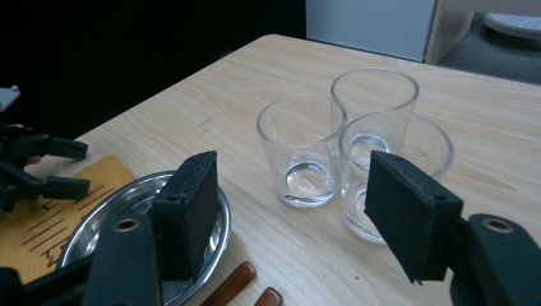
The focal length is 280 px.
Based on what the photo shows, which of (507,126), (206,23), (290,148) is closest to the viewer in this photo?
(290,148)

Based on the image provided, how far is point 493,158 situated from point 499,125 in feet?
0.188

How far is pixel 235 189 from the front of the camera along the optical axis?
0.969ft

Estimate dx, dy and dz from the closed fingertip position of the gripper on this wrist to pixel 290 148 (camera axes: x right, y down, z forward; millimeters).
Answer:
(7, -10, 97)

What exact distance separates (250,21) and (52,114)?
3.413 feet

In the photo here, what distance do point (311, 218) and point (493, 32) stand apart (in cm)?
203.1

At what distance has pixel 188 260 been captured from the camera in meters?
0.071

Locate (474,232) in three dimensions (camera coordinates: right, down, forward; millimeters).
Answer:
(45, 18, 61)

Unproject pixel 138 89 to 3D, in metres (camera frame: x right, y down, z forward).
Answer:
(-0.627, -0.301, 1.321)

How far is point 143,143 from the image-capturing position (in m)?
0.383

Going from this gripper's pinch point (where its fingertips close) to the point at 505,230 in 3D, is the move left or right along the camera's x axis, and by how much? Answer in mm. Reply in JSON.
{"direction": "right", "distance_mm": 44}

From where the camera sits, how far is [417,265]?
72 millimetres

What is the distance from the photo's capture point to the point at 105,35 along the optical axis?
112.4cm

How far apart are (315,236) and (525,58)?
1.772m

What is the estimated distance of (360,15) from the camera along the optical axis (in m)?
1.457

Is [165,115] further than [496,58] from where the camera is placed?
No

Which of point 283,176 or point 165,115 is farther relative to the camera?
point 165,115

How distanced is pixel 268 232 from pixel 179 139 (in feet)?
0.644

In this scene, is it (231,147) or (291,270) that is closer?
(291,270)

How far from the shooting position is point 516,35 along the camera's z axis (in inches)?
57.04

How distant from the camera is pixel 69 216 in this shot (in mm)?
295

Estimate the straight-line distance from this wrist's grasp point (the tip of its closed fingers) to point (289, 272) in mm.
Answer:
141

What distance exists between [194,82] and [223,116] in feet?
0.447

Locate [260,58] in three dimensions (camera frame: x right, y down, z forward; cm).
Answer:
(-1.6, -17.8, 52.1)

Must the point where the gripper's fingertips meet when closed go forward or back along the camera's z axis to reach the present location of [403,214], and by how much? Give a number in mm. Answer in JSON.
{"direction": "back", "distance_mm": 35}

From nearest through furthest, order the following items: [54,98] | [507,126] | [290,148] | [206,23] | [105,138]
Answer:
[290,148], [507,126], [105,138], [54,98], [206,23]

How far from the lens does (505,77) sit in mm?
1296
